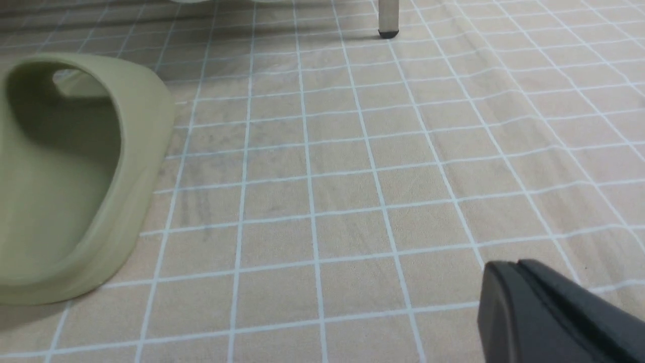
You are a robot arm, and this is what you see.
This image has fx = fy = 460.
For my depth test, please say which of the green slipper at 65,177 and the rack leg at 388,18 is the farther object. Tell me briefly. The rack leg sits farther back.
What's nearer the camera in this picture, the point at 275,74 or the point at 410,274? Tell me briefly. The point at 410,274 sits closer.
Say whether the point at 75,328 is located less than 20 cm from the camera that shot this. no
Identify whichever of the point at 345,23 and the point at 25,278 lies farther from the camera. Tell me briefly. The point at 345,23.
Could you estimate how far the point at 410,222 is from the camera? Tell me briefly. Approximately 29.8 cm.
